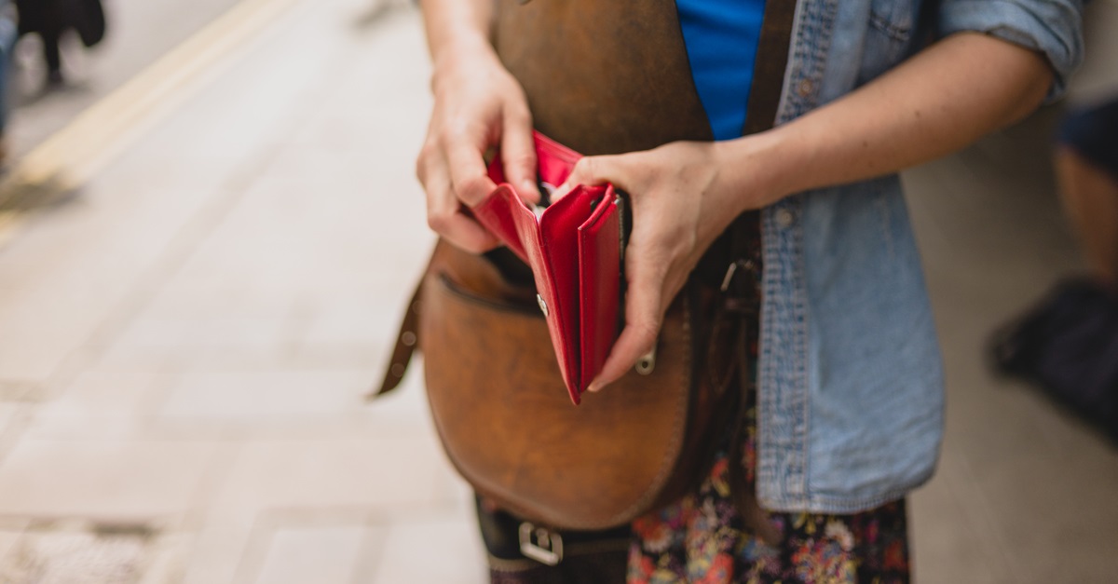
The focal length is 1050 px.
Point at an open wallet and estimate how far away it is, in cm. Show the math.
Position in the image: (566, 257)
Opposite edges: (536, 132), (598, 372)
Size in the image = √((598 - 536)² + (372 - 132)²) = 248 px
Physical size ≈ 15.0 cm
Distance = focal length × physical size / size in the image = 1050 × 15.0 / 248 = 63.5 cm
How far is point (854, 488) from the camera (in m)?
0.753
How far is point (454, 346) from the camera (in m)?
0.829
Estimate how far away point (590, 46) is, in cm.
70.4
